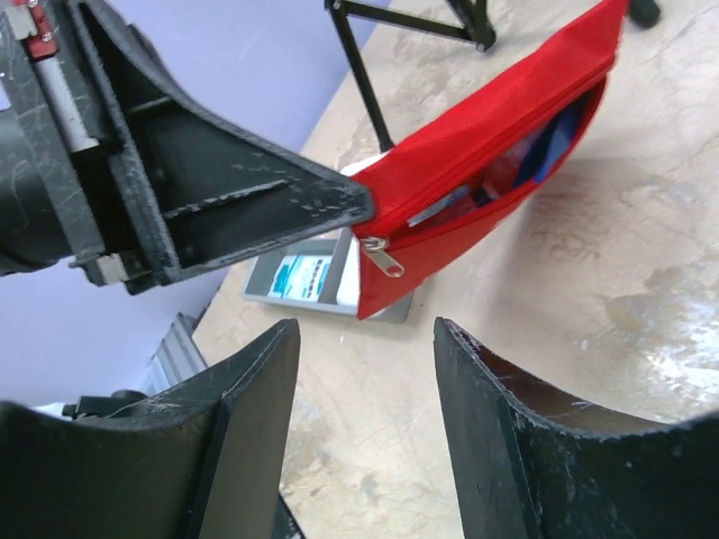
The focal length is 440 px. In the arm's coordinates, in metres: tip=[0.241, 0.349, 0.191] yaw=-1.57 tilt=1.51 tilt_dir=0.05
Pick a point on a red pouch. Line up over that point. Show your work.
Red pouch: at (467, 143)
Where the gripper would land: (566, 435)
Offset right in the image ≈ 0.043 m (measured in the arm's xy plane; from this camera angle, the point appears left of the landing spot)
Offset up in the image ≈ 0.076 m
Image right, in the arm's axes = (cos(yaw), sin(yaw)) = (cos(-1.57), sin(-1.57)) = (0.001, -1.000)
Image up, in the arm's axes = (-sin(yaw), cos(yaw)) = (1.000, 0.001)
Move = offset right × image right + offset up × image up = 0.043 × (0.001, -1.000) + 0.076 × (1.000, 0.001) = (0.076, -0.043) m
Goal = tip + move = (0.241, 0.349) + (0.076, -0.043) = (0.317, 0.306) m
Distance to move = √(0.076² + (-0.043)²) = 0.087 m
Lined up already (within 0.02 m)? 0.087 ≥ 0.02, so no
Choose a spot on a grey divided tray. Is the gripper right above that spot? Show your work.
Grey divided tray: at (258, 286)
Where the gripper would land: (566, 435)
Offset right in the image ≈ -0.292 m
Offset up in the image ≈ 0.218 m
Image right, in the arm's axes = (cos(yaw), sin(yaw)) = (cos(-1.57), sin(-1.57)) = (0.001, -1.000)
Image up, in the arm's axes = (-sin(yaw), cos(yaw)) = (1.000, 0.001)
Move = offset right × image right + offset up × image up = -0.292 × (0.001, -1.000) + 0.218 × (1.000, 0.001) = (0.218, 0.292) m
Goal = tip + move = (0.241, 0.349) + (0.218, 0.292) = (0.459, 0.641) m
Distance to move = √(0.218² + 0.292²) = 0.364 m
Lined up (within 0.02 m)? 0.364 ≥ 0.02, so no
